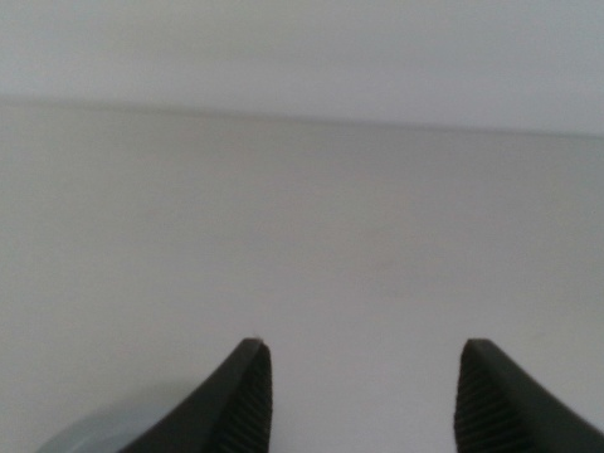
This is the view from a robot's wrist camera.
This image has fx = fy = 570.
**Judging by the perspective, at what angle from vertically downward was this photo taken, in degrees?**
39°

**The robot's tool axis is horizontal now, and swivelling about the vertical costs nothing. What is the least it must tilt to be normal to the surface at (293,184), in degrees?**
90°

